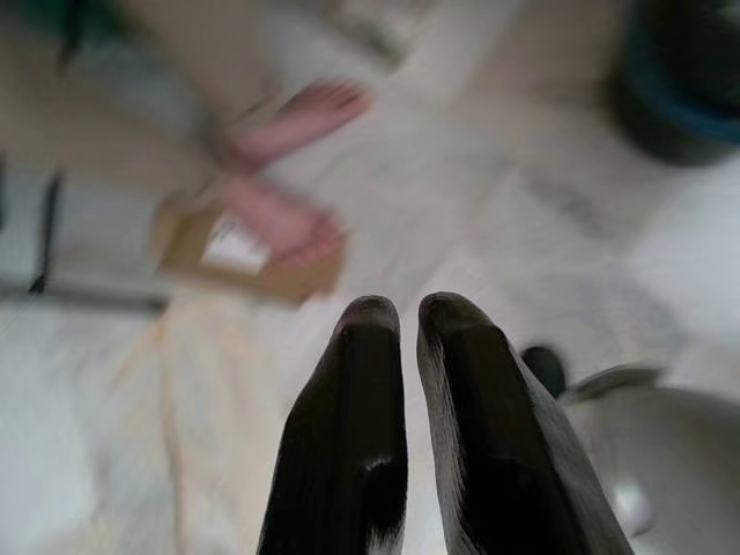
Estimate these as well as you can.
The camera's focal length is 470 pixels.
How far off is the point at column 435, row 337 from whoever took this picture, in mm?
About 82 mm.
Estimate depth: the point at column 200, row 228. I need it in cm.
Its depth is about 76.4 cm.
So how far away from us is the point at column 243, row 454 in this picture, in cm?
Maybe 69.4 cm.
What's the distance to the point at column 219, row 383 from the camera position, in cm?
Approximately 71.8 cm.
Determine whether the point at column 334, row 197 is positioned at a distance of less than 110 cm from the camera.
yes
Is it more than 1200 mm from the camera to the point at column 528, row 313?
no
